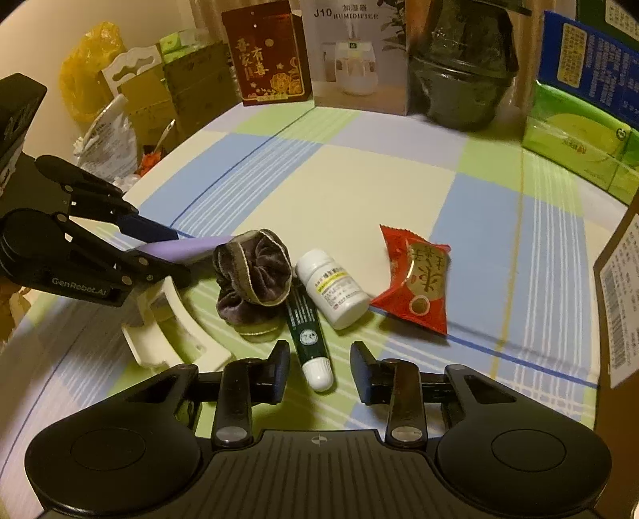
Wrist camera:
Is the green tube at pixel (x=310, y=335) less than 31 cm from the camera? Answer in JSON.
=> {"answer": true}
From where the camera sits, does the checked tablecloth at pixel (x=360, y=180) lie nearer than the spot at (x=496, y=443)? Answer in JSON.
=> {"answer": false}
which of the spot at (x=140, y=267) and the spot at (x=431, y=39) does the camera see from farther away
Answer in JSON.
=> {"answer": "spot at (x=431, y=39)"}
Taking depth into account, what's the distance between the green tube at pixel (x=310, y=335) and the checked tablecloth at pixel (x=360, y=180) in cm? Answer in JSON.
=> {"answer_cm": 16.1}
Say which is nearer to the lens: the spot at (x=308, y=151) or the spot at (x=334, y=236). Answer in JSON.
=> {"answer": "spot at (x=334, y=236)"}
